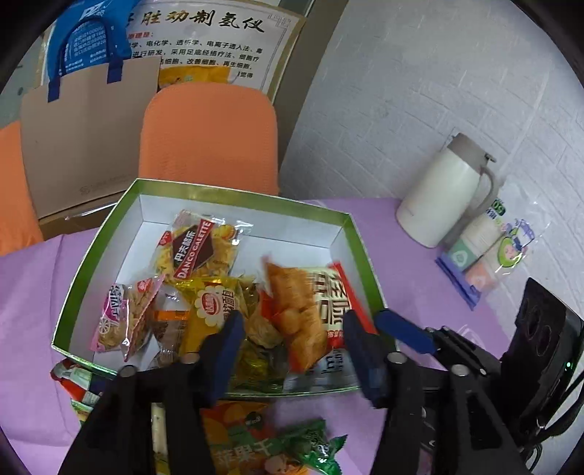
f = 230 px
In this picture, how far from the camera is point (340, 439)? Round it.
Roughly 6in

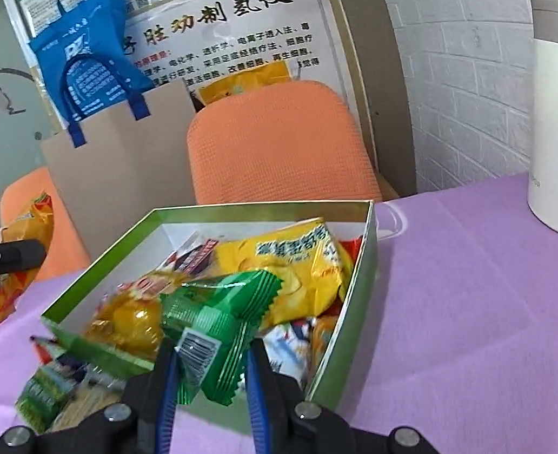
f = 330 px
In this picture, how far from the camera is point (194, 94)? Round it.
Roughly 36in

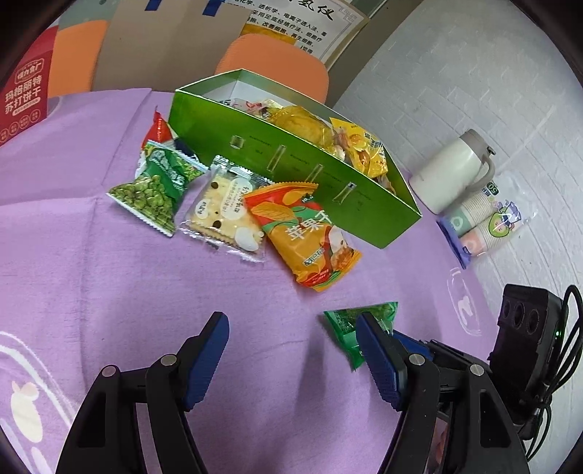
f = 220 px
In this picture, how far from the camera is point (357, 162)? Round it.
Roughly 10in

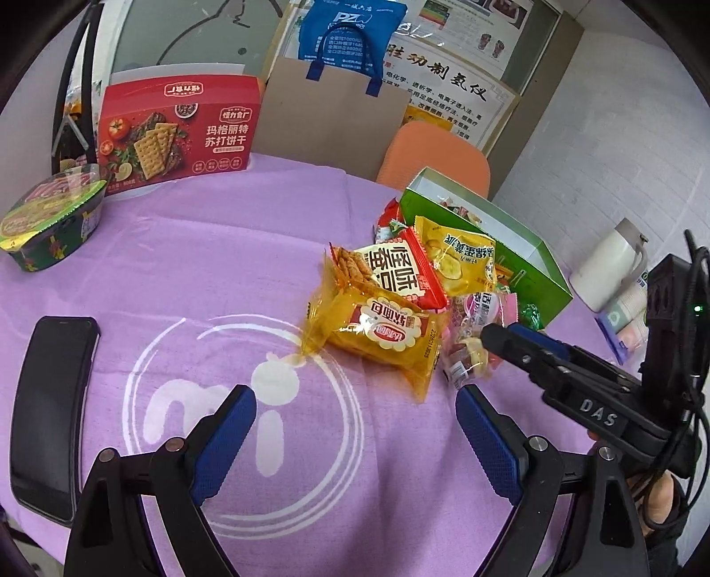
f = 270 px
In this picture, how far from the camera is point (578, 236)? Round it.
Roughly 25in

